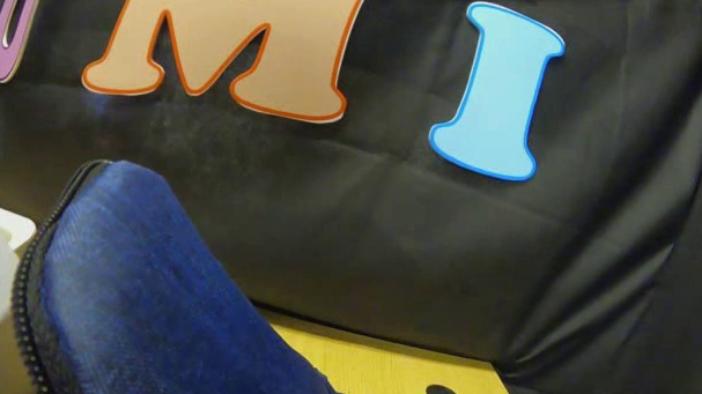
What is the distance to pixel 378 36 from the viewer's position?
0.454 m

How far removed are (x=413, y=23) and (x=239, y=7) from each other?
0.750ft

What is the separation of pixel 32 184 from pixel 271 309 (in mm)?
504

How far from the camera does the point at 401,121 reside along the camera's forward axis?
48.0cm

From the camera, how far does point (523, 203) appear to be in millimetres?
516

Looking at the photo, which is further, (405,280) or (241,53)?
(405,280)

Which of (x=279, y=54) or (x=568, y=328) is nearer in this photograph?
(x=279, y=54)

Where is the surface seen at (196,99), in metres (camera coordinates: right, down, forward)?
(-0.199, -0.153, 0.445)

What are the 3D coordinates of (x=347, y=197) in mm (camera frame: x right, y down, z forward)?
(-5, 0, 499)

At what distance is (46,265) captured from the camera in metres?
0.058

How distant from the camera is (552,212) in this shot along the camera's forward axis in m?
0.523

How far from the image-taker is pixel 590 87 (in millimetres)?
503

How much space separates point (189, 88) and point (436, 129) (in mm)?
330

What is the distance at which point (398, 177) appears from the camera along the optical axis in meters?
0.495

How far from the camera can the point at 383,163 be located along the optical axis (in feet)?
1.606

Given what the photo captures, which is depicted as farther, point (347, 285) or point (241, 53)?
point (347, 285)

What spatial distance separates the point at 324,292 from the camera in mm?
547

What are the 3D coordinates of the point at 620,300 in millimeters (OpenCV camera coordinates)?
(538, 202, 564)

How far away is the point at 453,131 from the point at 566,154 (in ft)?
0.650

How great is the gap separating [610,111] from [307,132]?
0.505 meters

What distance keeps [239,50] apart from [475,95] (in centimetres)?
31.9
